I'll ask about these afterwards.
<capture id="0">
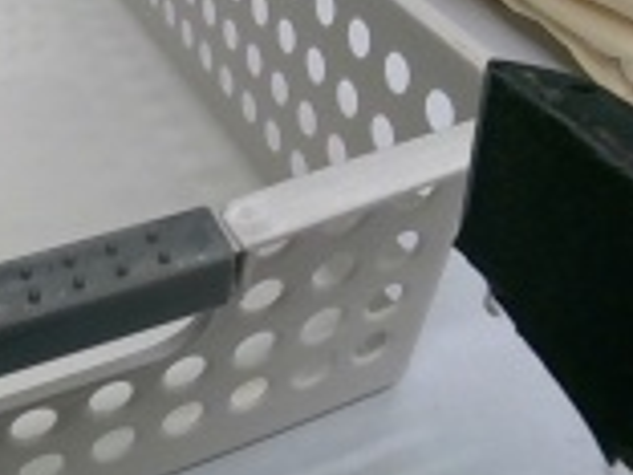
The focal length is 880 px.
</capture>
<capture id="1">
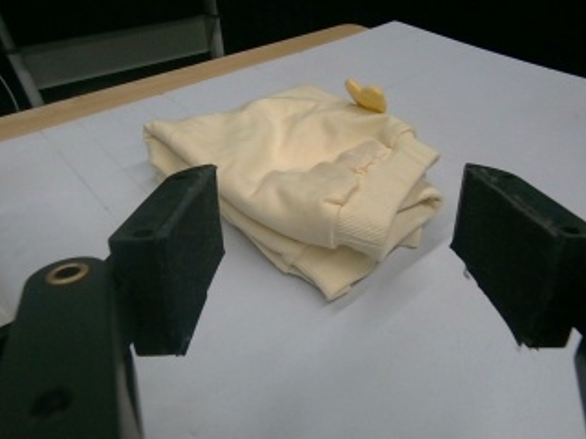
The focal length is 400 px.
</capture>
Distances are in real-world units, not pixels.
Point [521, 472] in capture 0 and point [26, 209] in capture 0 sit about 144 mm from each other.
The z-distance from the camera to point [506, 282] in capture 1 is 87 mm.
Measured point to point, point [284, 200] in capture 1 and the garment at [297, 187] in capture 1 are 11 mm apart.
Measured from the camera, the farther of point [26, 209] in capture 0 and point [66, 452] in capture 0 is point [26, 209] in capture 0.
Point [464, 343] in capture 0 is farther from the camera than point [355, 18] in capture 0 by 31 mm.
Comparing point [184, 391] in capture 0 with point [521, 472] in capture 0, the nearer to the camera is point [184, 391] in capture 0.
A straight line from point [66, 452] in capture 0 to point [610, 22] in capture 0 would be 230 mm long.
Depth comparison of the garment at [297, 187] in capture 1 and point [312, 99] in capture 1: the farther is point [312, 99] in capture 1.
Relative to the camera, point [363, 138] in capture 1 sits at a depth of 290 mm.
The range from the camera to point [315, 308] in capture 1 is 221 mm.
